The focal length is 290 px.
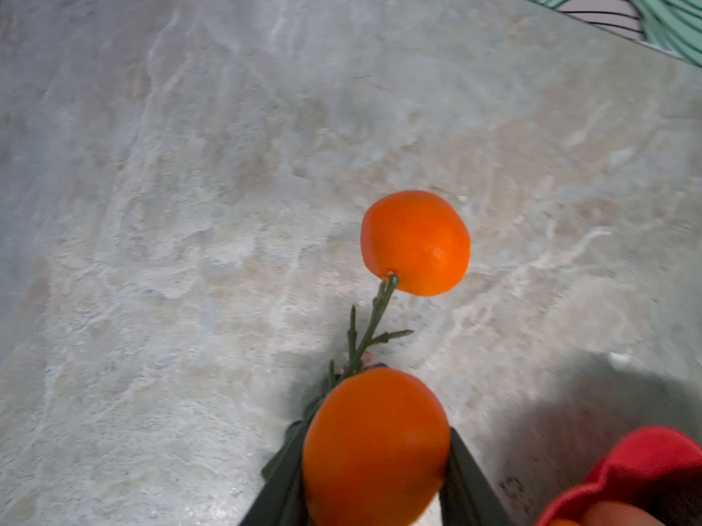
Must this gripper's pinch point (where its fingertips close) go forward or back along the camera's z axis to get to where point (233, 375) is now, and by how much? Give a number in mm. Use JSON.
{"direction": "forward", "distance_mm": 128}

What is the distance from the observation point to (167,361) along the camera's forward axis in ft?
0.72

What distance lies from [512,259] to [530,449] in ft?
0.48

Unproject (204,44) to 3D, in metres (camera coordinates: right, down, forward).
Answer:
(-0.126, -0.179, 0.271)

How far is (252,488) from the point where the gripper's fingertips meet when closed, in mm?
169

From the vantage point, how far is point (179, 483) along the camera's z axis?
0.21 metres

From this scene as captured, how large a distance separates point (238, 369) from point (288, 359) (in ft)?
0.12

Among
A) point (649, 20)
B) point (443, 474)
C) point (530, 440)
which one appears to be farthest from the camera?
point (649, 20)

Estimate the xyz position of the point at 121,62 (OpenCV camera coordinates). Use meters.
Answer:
(-0.190, -0.157, 0.265)

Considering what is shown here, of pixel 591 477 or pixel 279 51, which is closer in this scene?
pixel 591 477

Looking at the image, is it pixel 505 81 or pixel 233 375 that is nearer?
pixel 233 375

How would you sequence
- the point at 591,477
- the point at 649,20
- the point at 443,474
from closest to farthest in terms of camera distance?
the point at 443,474 < the point at 591,477 < the point at 649,20

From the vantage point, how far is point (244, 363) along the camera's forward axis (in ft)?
0.73

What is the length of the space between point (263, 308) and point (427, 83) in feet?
0.79

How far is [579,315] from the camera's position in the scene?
0.25 m

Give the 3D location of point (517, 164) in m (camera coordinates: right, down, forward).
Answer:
(0.158, -0.087, 0.268)

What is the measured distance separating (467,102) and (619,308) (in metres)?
0.23

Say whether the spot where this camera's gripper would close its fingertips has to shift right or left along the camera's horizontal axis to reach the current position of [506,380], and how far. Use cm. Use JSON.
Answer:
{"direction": "right", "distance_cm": 12.2}

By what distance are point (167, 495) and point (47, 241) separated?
18.9 centimetres

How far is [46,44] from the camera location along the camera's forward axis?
0.27 m

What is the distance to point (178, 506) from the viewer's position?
0.680 feet

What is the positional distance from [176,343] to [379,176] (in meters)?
0.20

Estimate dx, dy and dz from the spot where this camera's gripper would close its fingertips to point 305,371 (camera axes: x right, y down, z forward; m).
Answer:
(-0.041, 0.025, 0.131)

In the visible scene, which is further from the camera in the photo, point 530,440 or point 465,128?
point 465,128

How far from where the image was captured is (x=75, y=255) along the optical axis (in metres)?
0.23

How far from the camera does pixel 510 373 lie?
235mm

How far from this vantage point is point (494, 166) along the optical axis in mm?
266
